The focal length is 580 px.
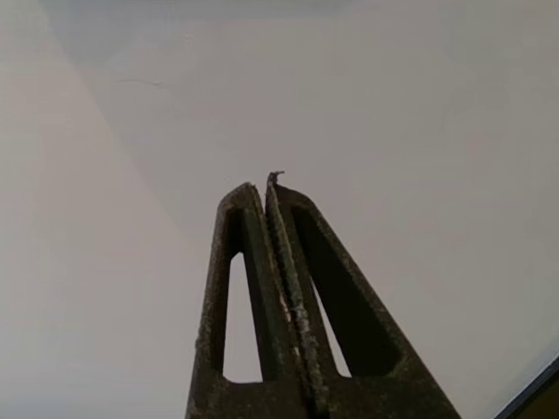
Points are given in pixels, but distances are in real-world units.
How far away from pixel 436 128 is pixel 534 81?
0.057m

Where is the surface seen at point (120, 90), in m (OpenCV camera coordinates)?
(-0.097, -0.072, 0.339)

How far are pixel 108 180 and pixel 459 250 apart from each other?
0.899ft

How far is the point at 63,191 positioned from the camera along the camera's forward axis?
15.66 inches

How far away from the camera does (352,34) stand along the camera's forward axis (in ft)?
1.063

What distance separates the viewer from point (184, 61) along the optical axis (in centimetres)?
32.8

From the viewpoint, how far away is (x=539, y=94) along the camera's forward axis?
365mm

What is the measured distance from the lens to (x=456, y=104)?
0.365 meters

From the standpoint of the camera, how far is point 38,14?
0.976 ft

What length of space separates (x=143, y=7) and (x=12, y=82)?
9.7cm

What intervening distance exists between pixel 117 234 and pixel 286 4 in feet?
0.724

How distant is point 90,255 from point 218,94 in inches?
7.54

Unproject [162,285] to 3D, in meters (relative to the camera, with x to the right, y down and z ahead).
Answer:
(-0.102, 0.067, 0.487)

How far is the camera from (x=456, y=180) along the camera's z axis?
0.413 meters

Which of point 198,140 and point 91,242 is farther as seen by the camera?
point 91,242

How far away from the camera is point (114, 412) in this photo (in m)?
0.678

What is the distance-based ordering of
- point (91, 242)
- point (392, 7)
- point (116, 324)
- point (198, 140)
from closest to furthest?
point (392, 7) < point (198, 140) < point (91, 242) < point (116, 324)

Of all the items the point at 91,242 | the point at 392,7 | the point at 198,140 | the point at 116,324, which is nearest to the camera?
the point at 392,7

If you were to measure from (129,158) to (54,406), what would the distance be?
0.432 meters

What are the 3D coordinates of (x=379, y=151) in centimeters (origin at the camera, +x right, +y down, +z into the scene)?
(6.2, -3.7, 38.9)

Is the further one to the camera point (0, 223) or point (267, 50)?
point (0, 223)

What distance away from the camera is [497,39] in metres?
0.334
